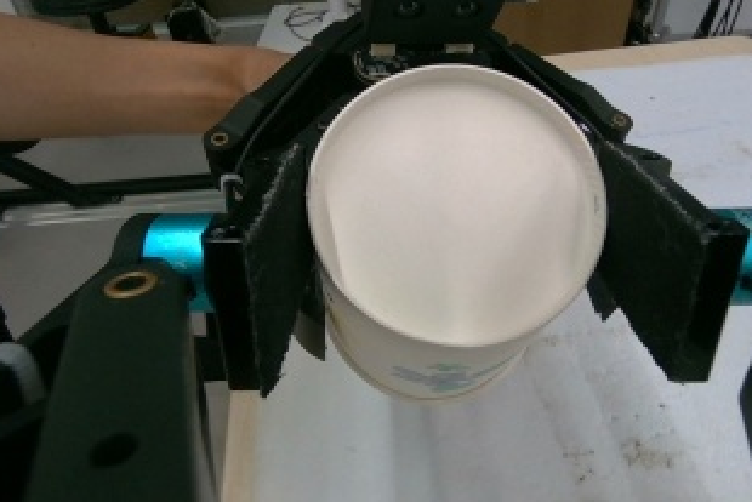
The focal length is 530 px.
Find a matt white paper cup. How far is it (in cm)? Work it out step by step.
Pixel: (457, 192)
Edge pixels: (317, 255), (604, 201)
Apparent size = √((604 − 317)² + (255 − 201)²) = 292 px
Actual size ≈ 5.3 cm
Depth = focal length × actual size ÷ apparent size = 530 × 5.3 ÷ 292 = 9.6 cm
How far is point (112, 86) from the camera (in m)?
0.274
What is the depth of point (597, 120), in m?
0.173
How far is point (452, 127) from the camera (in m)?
0.102
